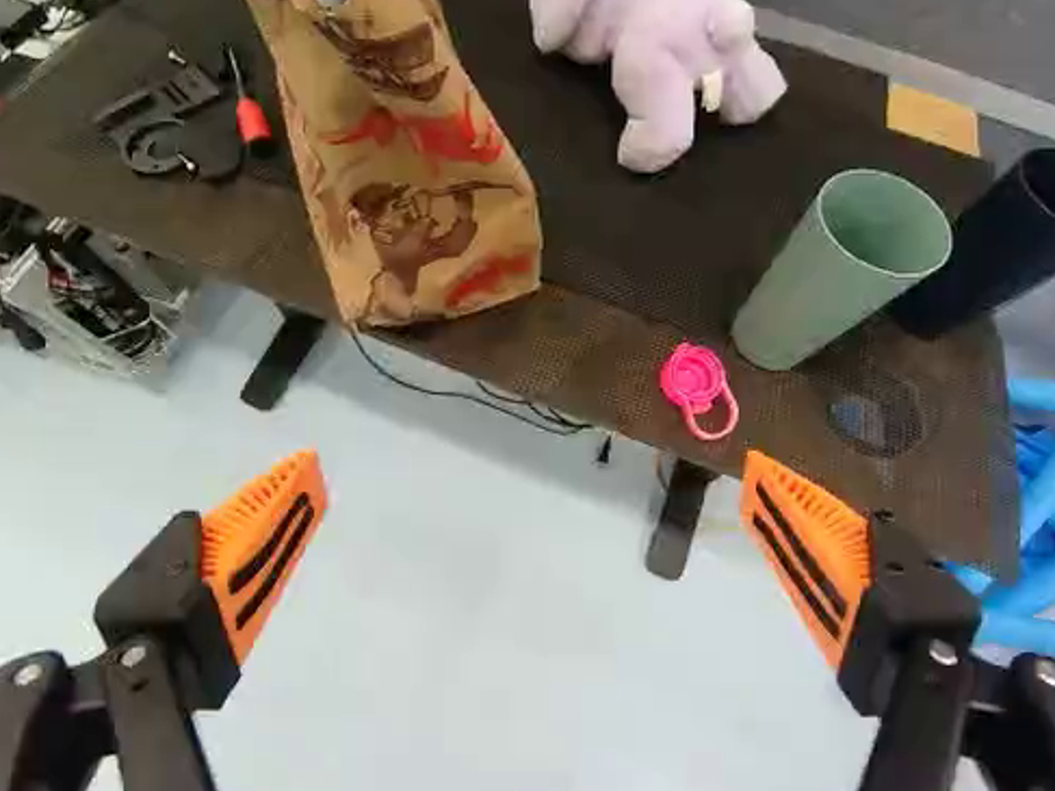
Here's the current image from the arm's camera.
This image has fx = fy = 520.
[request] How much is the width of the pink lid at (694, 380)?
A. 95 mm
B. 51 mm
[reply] B
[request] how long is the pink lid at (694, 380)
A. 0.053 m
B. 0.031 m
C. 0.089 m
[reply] C
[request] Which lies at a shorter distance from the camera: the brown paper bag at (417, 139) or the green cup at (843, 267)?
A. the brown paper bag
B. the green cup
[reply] A
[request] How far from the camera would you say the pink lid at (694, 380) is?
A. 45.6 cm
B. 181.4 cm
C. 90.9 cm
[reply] A
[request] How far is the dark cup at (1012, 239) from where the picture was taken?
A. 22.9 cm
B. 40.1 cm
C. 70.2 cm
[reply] B
